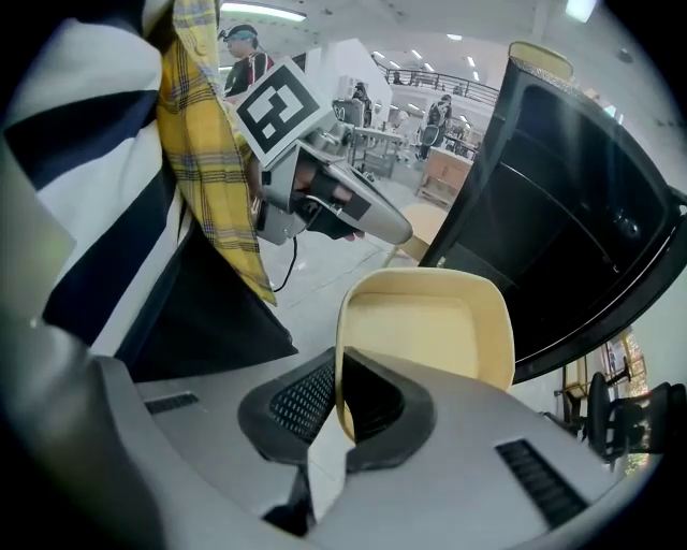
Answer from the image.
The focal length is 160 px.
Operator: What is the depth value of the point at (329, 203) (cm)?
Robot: 13.1 centimeters.
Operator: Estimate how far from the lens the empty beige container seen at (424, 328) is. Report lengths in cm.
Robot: 14.9 centimeters.
